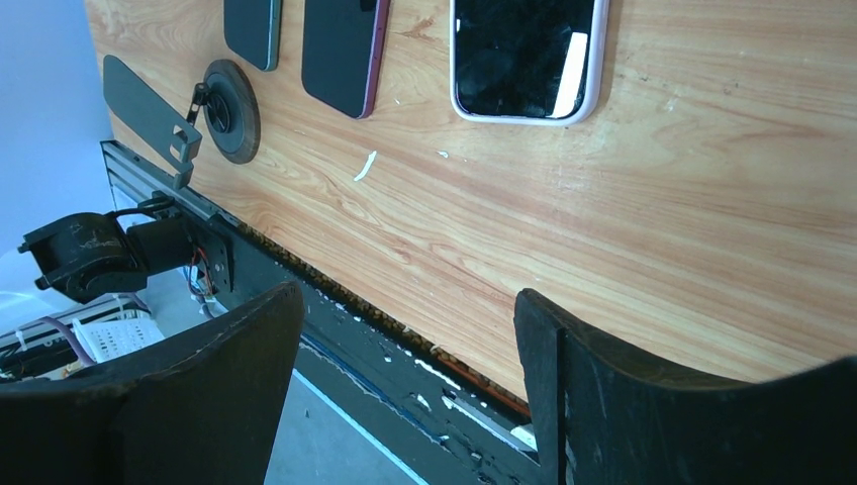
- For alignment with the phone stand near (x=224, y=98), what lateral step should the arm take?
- 17.4 centimeters left
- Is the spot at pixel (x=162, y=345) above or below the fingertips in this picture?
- below
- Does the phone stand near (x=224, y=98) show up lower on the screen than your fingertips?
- no
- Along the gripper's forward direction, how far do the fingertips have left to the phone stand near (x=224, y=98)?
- 26.2 centimeters
